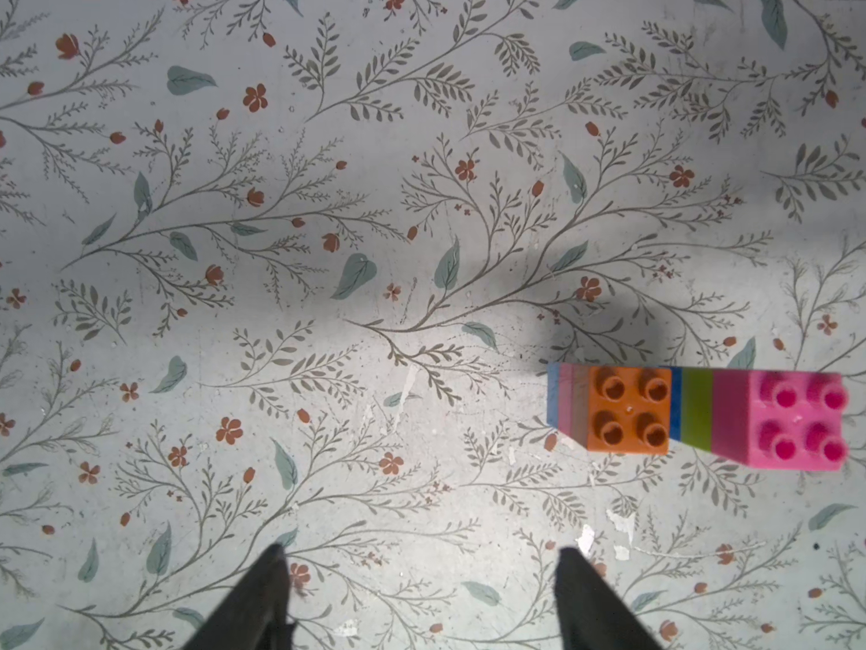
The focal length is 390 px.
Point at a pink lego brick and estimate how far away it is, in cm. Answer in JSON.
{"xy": [775, 411], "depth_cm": 13.2}
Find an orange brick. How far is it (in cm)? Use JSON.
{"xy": [628, 392], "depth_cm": 15.1}
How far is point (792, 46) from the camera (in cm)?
25.2
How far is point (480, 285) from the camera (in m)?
0.250
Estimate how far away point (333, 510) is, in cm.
24.7
